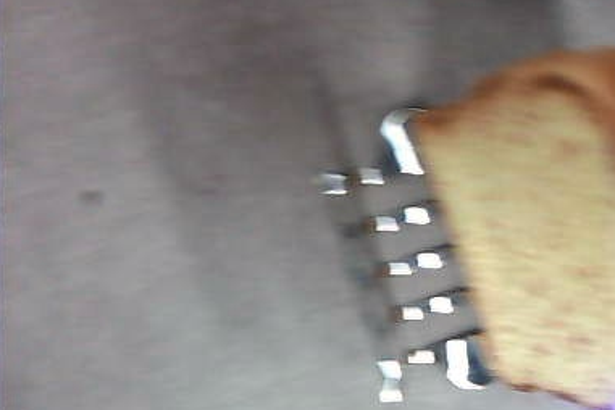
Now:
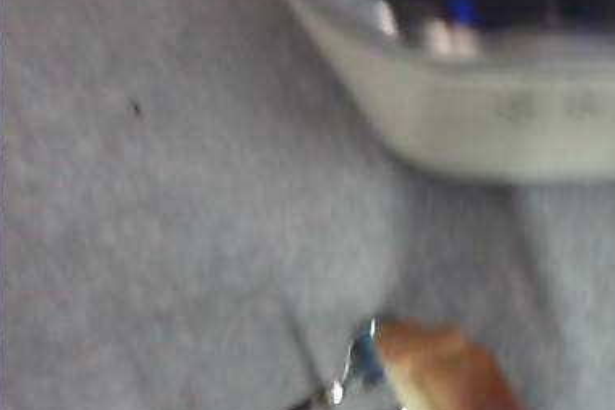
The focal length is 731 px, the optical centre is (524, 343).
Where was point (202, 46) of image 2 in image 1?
out of view
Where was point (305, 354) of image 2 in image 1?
[337, 135]
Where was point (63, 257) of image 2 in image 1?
[82, 6]
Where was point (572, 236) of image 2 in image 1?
[601, 39]
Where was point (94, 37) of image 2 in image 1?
out of view
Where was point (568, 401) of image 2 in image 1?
hidden
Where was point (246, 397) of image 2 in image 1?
[274, 175]
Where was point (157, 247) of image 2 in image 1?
[185, 5]
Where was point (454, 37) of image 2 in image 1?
out of view
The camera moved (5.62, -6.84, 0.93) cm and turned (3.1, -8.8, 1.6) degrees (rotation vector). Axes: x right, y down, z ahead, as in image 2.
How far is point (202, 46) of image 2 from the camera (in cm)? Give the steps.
Same point in image 1: out of view, so can't triangulate
Depth by eye ≈ 27.4 cm
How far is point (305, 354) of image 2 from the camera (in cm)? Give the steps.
Same point in image 1: (337, 135)
Lens distortion: small
With the camera's turn undone = (337, 135) rotated by (-3.1, 8.8, -1.6) degrees = (450, 186)
Disparity in y = 186 - 354 = -168 px
Pixels from centre = 186 - 343 = -157 px
Depth = (focal length × move down - pixels from centre × move ahead) / disparity = (731 × (-6.84) - (-157) × 0.93) / (-168) = (-5000.04 - (-146.01)) / (-168) = -4854.03 / (-168) = 28.9 cm
